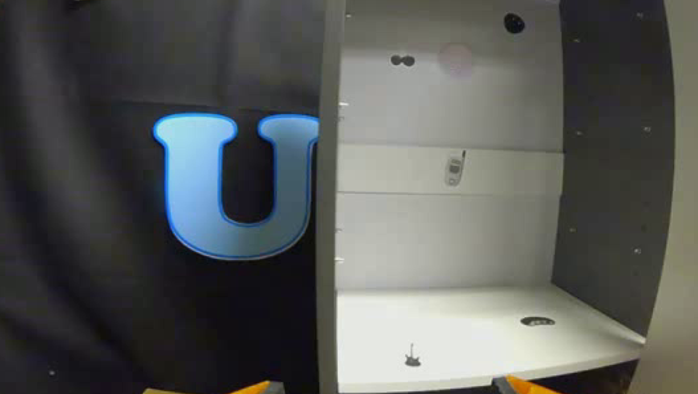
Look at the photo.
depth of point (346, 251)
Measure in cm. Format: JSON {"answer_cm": 61.5}
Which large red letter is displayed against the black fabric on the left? The letter is a blue U, not red.
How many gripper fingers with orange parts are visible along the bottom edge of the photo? Two gripper fingers.
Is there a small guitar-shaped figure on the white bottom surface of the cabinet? Yes, a small dark guitar-shaped figure is on the bottom surface.
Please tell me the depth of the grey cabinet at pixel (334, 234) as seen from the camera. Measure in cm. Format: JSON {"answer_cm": 31.5}
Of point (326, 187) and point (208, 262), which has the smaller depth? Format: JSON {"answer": "point (326, 187)"}
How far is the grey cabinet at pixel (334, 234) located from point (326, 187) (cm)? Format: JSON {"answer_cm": 4.0}
